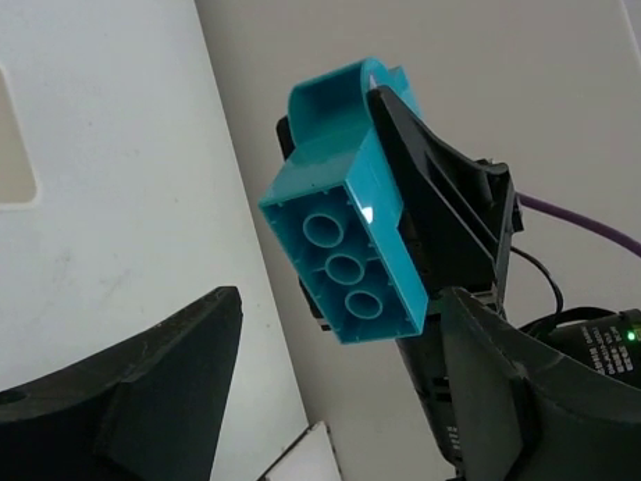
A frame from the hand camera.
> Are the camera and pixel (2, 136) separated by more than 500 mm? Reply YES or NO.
NO
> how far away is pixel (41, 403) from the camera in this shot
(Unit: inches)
About 2.9 in
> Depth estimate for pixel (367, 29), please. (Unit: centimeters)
About 75.1 cm
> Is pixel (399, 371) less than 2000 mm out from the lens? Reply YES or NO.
YES
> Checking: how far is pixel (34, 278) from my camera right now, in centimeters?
About 39.3 cm
